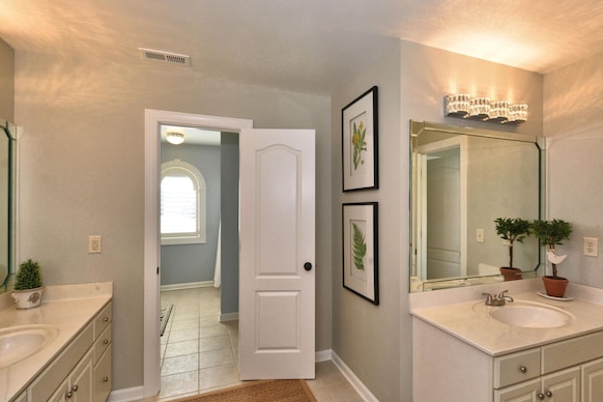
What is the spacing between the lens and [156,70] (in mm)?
2124

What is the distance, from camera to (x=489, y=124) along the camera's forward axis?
2017 millimetres

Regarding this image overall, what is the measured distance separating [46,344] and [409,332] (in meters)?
1.89

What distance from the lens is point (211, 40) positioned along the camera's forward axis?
1.77 metres

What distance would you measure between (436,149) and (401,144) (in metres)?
0.28

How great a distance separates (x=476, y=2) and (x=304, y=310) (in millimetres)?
2267

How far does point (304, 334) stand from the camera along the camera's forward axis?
2.30 m

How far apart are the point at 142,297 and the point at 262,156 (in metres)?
1.40

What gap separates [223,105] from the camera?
2.32 meters

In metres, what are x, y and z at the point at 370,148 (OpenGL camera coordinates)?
(0.49, 0.37, -1.98)

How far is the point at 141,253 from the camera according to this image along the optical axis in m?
2.08

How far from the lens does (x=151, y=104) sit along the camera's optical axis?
6.96 feet

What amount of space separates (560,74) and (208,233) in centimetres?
509

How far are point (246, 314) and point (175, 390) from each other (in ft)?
2.49

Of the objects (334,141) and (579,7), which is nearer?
(579,7)

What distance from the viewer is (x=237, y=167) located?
3576 millimetres

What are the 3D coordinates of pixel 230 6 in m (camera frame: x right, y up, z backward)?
(-0.37, 1.01, -1.46)

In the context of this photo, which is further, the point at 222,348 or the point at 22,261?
the point at 222,348

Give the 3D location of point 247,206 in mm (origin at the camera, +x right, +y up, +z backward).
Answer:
(-440, -47, -2269)

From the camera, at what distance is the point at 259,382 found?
2233 millimetres

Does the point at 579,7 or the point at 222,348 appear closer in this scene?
the point at 579,7

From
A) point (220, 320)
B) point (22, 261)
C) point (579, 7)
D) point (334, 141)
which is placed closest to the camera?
point (579, 7)

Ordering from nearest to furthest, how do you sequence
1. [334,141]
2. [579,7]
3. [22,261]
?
[579,7]
[22,261]
[334,141]
